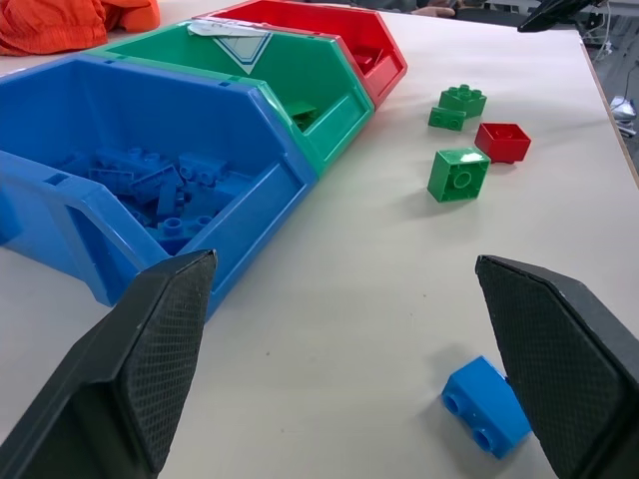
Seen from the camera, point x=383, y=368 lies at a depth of 7.1 inches.
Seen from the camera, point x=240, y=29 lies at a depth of 12.6 inches.
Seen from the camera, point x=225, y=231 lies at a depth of 7.2 inches.
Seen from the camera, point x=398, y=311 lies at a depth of 8.0 inches.
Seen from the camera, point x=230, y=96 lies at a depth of 8.6 inches.
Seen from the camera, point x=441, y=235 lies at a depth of 9.9 inches.
